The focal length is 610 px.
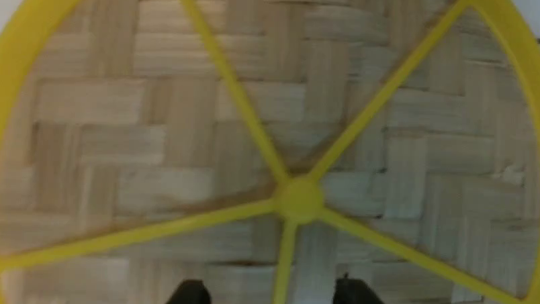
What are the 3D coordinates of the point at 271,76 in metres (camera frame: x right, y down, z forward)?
(0.001, -0.024, 0.197)

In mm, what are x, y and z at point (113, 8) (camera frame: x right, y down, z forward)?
(-52, -48, 202)

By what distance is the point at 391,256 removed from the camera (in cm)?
19.9

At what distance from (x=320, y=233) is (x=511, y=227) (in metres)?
0.072

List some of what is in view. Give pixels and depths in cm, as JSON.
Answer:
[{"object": "lid", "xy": [164, 125], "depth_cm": 19.3}]

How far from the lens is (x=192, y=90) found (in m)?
0.195

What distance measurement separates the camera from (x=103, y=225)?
19.0 cm

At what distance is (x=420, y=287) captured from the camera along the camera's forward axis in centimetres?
20.1

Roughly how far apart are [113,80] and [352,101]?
0.078 meters

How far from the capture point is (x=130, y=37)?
200mm

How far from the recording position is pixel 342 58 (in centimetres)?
20.2

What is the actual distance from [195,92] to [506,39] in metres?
0.115

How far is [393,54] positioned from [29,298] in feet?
0.472

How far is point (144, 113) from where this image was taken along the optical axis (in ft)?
0.638

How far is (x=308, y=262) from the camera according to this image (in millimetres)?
192
